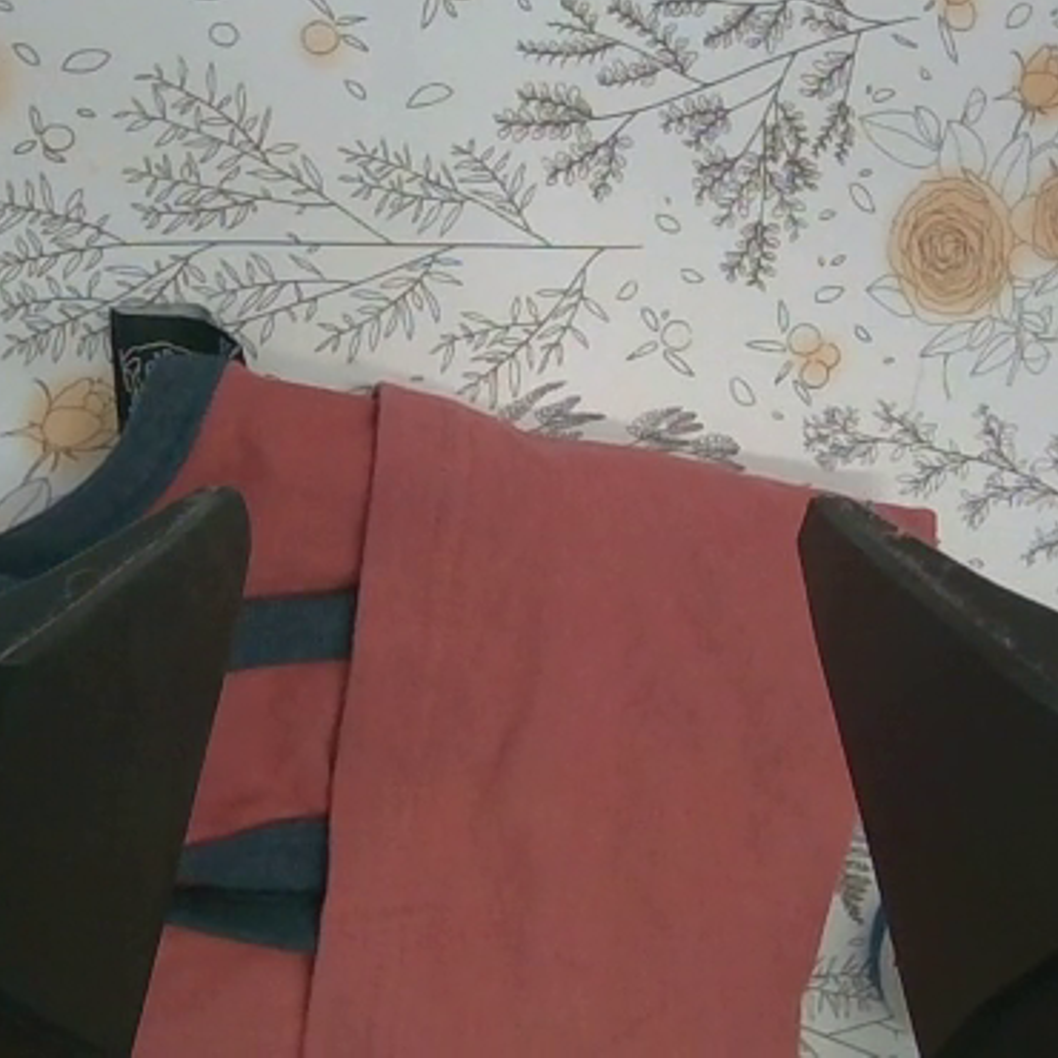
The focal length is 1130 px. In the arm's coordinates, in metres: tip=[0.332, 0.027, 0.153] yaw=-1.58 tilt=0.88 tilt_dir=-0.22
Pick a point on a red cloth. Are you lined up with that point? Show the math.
Red cloth: pixel (570, 750)
Where the gripper would land if lowered vertically: (406, 449)
Error right in the image ≈ 0.041 m
Error up in the image ≈ -0.074 m
Image right, in the arm's axes = (cos(yaw), sin(yaw)) = (cos(-1.58), sin(-1.58)) = (-0.009, -1.000)
Image up, in the arm's axes = (-sin(yaw), cos(yaw)) = (1.000, -0.009)
Move = error right × image right + error up × image up = 0.041 × (-0.009, -1.000) + (-0.074) × (1.000, -0.009) = (-0.074, -0.040) m
Target = tip + move = (0.332, 0.027) + (-0.074, -0.040) = (0.258, -0.013) m
Length of the move = √((-0.074)² + (-0.040)²) = 0.084 m
Lined up (within 0.02 m)? 0.084 ≥ 0.02, so no
